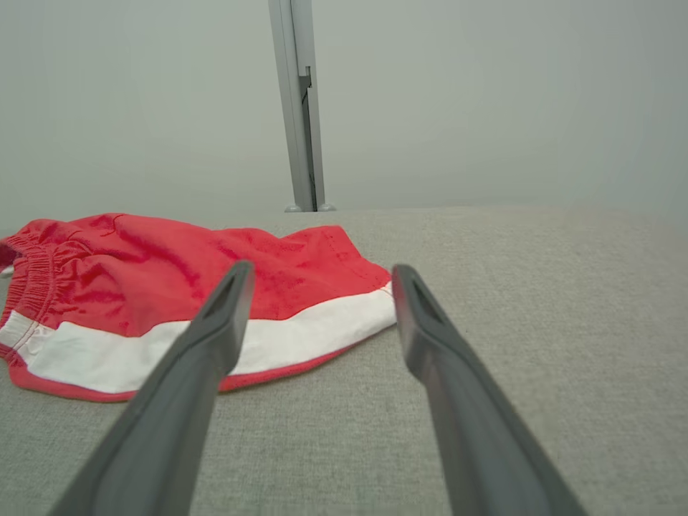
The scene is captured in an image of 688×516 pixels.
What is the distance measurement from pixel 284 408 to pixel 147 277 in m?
0.130

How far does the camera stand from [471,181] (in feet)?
2.236

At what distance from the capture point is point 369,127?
0.640m

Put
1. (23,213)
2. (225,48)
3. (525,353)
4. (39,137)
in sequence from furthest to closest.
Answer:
(23,213) → (39,137) → (225,48) → (525,353)

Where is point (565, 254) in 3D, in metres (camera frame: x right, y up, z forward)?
(0.197, 0.003, 0.316)

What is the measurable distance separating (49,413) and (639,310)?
391mm

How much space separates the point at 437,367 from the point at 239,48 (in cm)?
66.2

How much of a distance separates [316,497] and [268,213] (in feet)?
2.082

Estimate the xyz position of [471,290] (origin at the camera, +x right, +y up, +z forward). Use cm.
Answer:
(9.7, -2.5, 27.3)

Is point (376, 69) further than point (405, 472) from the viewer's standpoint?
Yes

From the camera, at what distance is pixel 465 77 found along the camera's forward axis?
1.919 feet

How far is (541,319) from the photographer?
246 millimetres

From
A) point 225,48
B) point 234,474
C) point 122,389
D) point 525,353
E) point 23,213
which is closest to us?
point 234,474

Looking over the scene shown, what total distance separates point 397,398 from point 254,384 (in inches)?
3.28

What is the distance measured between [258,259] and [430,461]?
16.7 centimetres

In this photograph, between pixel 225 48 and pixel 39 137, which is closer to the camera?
pixel 225 48

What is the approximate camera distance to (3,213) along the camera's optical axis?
0.773 m

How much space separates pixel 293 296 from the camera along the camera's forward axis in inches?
9.52

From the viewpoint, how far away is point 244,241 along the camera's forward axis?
28.4cm

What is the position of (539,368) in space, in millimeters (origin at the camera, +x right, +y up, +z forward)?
(116, -66, 212)

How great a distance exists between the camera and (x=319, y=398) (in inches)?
7.77

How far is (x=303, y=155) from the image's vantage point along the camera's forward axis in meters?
0.675

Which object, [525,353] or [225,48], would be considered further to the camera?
[225,48]
